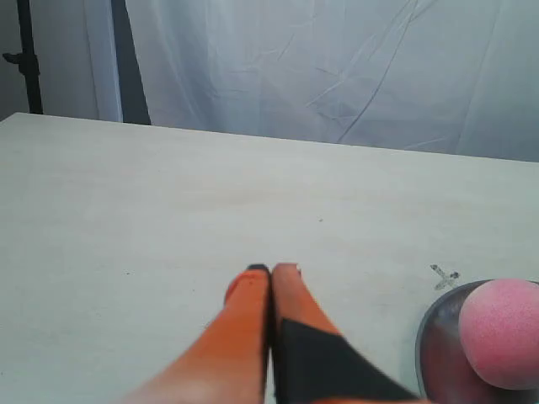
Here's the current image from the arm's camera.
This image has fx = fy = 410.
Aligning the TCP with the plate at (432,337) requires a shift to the right.
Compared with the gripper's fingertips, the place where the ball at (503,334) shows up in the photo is lower.
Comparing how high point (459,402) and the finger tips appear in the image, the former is lower.
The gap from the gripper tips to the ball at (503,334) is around 24 cm.
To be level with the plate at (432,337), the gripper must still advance 17 cm.
